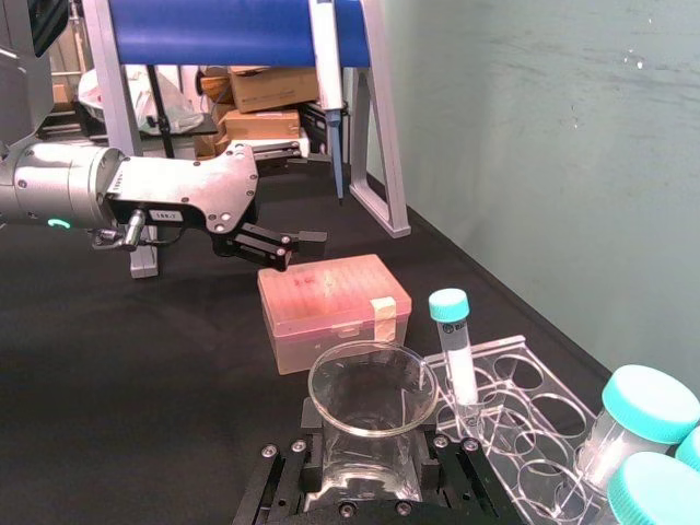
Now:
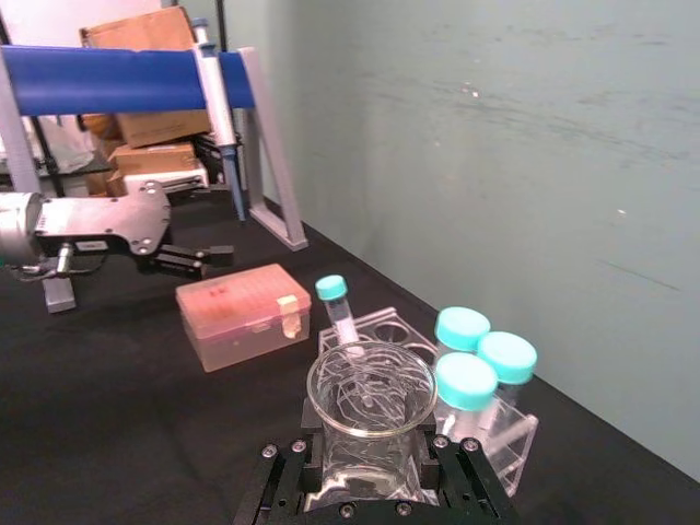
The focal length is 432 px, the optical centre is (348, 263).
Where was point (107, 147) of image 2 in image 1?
[219, 110]
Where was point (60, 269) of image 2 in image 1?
[127, 241]
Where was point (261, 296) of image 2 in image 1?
[354, 294]
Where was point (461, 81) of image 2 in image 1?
[622, 48]
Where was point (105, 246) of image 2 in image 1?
[180, 218]
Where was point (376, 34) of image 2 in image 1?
out of view
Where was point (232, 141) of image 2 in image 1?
[339, 105]
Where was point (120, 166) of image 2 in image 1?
[229, 130]
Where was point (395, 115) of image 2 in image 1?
[526, 89]
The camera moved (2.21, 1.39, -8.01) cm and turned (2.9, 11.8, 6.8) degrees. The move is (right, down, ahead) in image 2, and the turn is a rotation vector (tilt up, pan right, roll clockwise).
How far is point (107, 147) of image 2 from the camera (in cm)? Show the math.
Match in image 1: (219, 110)
Lens distortion: small
Without the rotation = (219, 110) rotated by (-2.9, -11.8, -6.8) degrees = (99, 144)
Parallax in x = 99 - 107 = -8 px, too small to triangulate
Estimated depth ≈ 204.1 cm
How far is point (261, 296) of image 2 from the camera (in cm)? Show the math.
Match in image 1: (354, 294)
Lens distortion: small
Without the rotation = (354, 294) rotated by (-2.9, -11.8, -6.8) degrees = (269, 321)
Parallax in y = 321 - 296 = 25 px
Pixels from centre = 321 - 263 = 58 px
Depth = (focal length × move down - pixels from centre × move ahead) / parallax = (432 × 1.39 - 58 × (-8.01)) / 25 = (600.48 - (-464.58)) / 25 = 1065.06 / 25 = 42.6 cm
